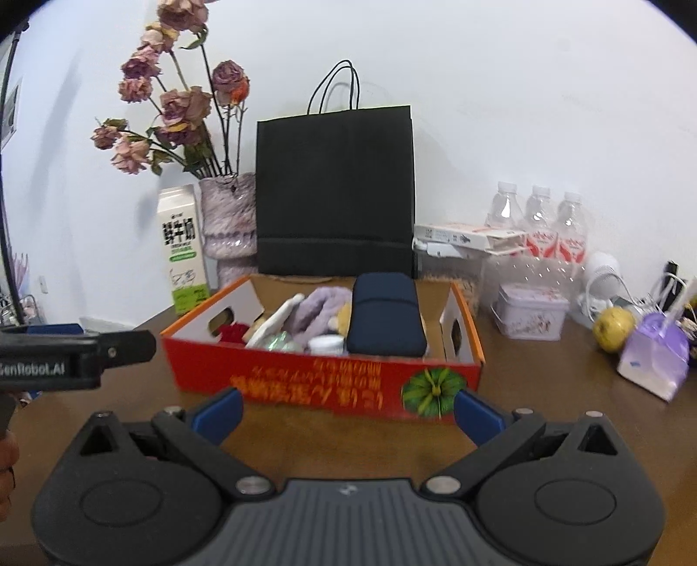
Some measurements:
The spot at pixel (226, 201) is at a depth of 492 millimeters.
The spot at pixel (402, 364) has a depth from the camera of 266 millimeters.
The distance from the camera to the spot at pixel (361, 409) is 296 millimeters.
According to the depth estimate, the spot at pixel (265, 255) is 520 millimeters from the camera.
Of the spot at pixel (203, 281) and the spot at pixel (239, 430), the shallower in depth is the spot at pixel (239, 430).
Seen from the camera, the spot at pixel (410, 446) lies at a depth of 265 millimeters.
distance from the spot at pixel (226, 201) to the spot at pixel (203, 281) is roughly 154 millimeters
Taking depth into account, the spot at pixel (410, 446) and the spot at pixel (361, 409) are 59 millimeters apart.
